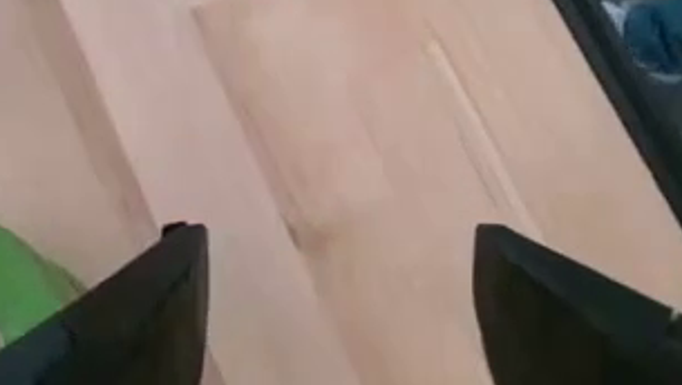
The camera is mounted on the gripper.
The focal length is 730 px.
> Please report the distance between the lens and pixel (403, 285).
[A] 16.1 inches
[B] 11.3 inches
B
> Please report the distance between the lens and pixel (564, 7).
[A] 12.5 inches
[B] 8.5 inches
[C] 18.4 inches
A
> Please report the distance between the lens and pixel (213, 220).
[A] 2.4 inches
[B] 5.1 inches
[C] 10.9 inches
C
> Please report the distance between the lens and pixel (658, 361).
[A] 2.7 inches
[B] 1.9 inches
A
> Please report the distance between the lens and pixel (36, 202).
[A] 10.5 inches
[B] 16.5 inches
A
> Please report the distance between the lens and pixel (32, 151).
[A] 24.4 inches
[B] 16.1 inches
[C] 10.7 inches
C
